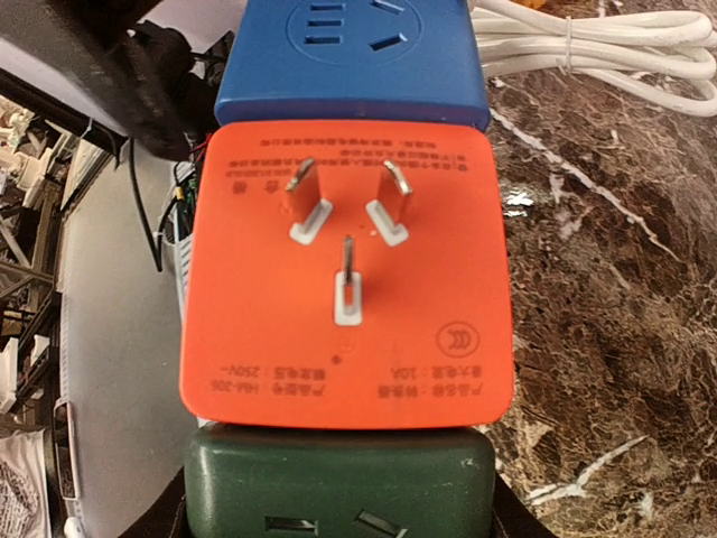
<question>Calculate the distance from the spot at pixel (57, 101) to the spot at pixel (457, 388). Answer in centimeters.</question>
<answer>About 73 cm</answer>
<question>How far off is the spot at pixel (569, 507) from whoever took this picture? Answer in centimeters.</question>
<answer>About 15 cm</answer>
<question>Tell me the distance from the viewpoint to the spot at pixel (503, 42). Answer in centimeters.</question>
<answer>About 14 cm</answer>
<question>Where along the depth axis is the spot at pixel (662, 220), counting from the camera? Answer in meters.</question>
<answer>About 0.17 m</answer>
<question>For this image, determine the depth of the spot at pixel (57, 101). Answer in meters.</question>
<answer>About 0.48 m</answer>
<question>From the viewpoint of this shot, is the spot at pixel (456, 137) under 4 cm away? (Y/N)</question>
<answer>N</answer>
